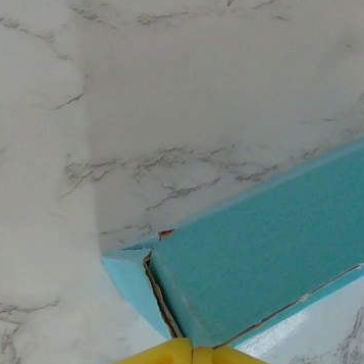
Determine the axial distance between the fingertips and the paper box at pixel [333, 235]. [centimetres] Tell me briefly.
Around 1.8 cm forward.

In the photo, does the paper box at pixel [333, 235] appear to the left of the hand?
Nope

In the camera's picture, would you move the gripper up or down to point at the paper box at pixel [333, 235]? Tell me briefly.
In the picture, up.

